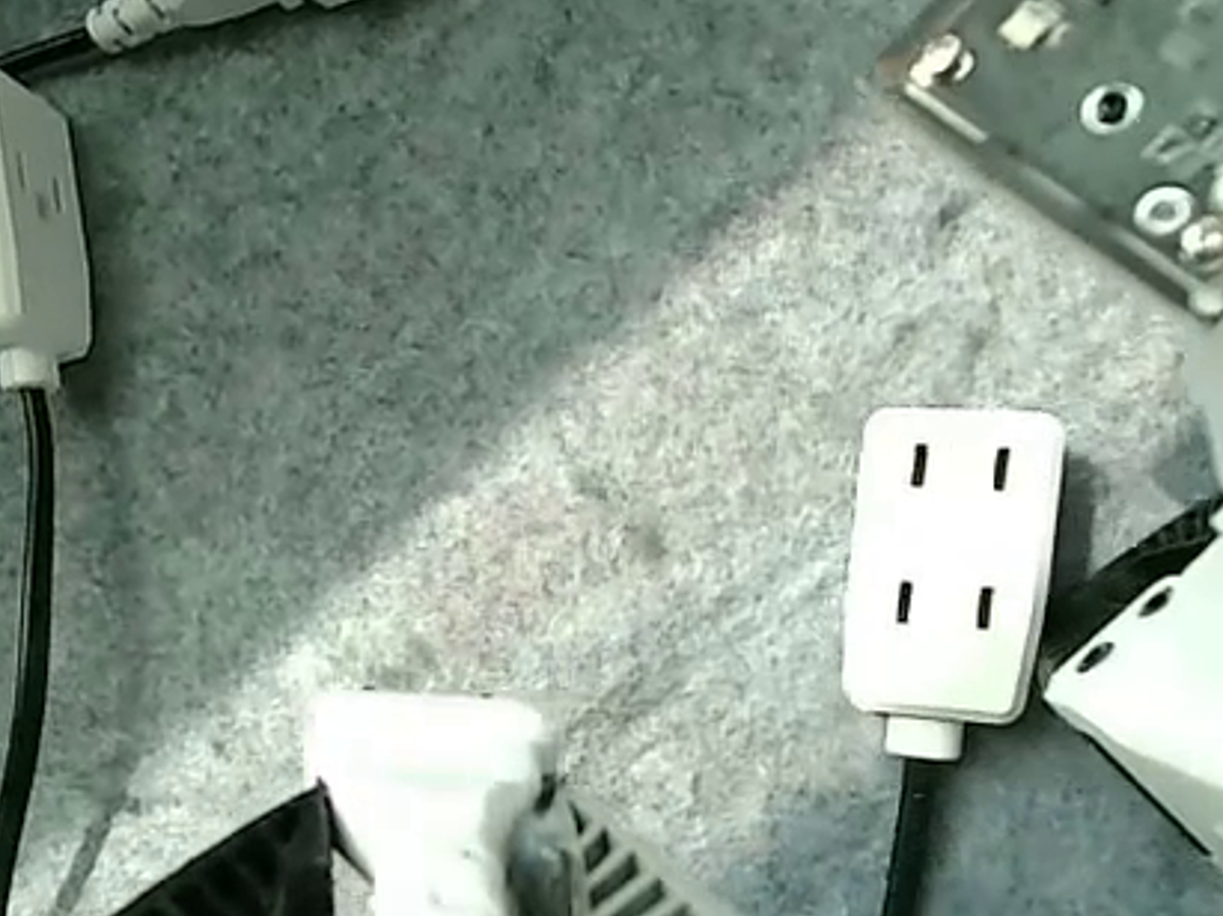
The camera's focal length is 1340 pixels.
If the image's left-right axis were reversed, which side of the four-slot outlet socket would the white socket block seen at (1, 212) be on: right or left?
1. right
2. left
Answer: 1
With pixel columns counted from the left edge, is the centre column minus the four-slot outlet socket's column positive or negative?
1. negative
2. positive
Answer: 1
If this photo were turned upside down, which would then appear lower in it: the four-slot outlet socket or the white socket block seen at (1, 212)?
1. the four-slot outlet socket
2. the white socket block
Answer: 2
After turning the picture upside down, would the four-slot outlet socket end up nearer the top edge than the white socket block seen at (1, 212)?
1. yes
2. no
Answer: 1
